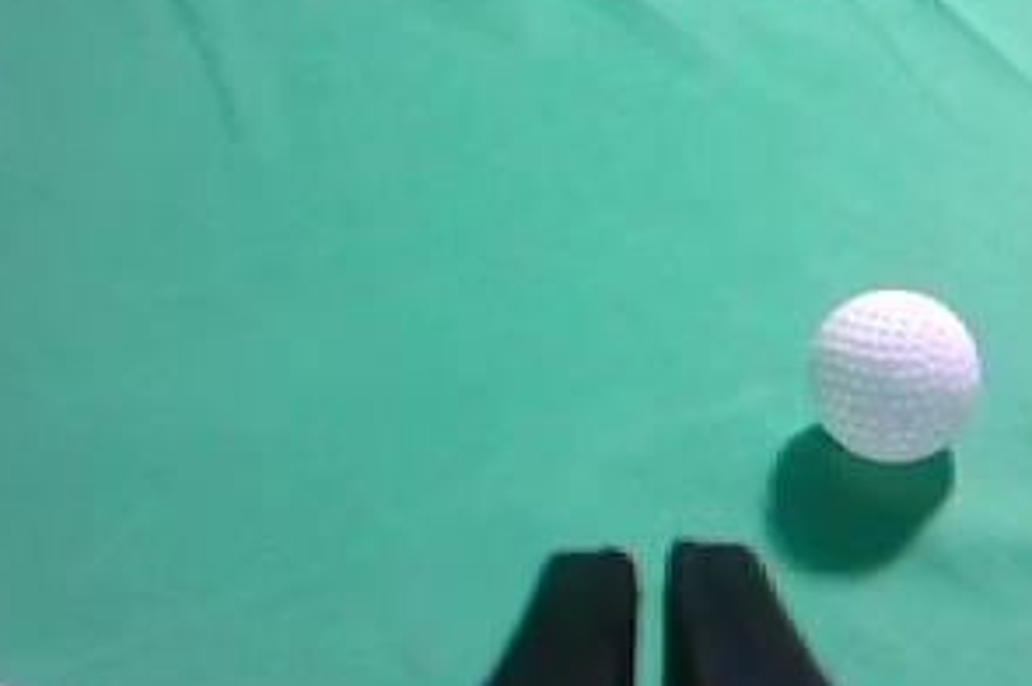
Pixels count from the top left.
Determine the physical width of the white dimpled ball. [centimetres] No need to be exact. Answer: Approximately 4 centimeters.
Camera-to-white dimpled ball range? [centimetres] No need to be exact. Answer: Around 39 centimeters.
